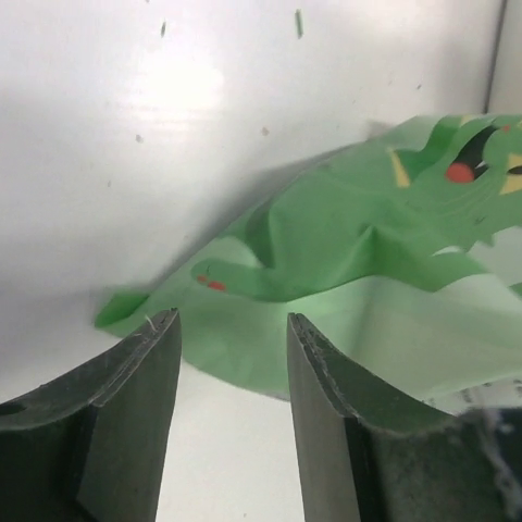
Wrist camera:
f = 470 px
how far forward must the claw go to be level with the green bag at (x=482, y=247)
Answer:
About 1.2 inches along the axis.
So is the green bag at (x=482, y=247) left of the fingers, or right of them?
Answer:
Easy: right.
